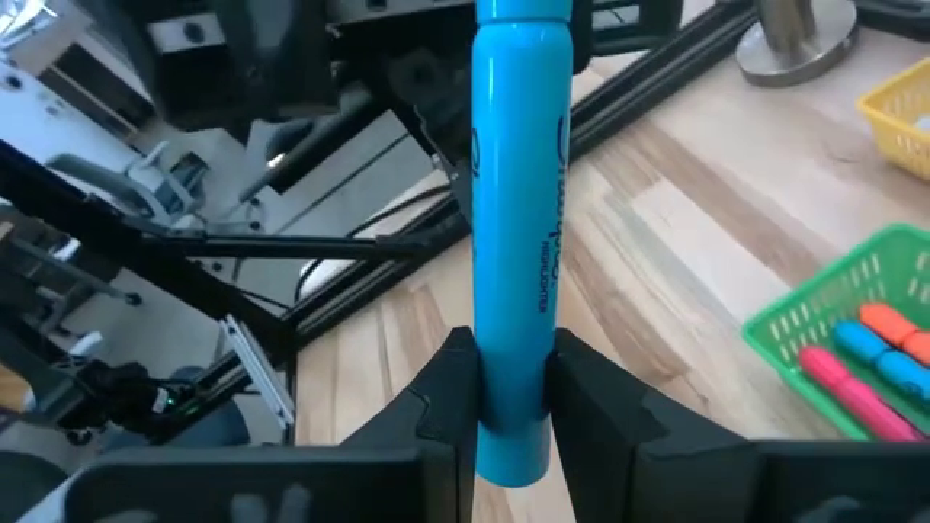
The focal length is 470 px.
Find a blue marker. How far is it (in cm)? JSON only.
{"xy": [520, 50], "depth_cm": 7.1}
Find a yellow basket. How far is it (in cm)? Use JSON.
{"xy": [892, 106], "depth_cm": 33.8}
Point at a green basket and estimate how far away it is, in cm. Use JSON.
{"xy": [882, 270], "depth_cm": 28.6}
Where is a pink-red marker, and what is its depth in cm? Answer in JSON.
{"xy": [821, 363], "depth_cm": 28.7}
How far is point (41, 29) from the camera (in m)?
3.24
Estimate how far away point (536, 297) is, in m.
0.09
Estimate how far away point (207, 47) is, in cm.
15.7
